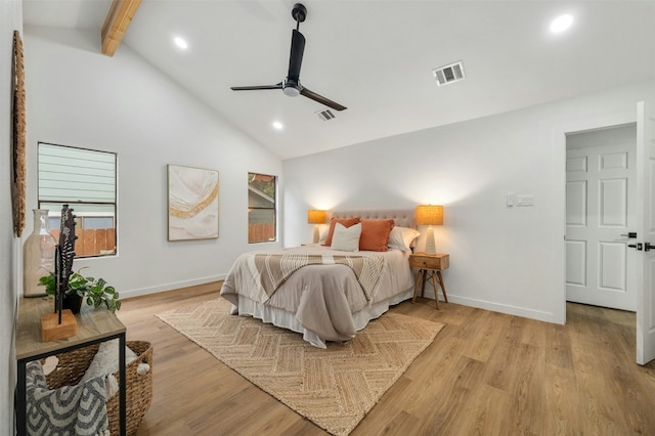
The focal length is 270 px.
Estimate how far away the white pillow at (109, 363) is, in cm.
144.1
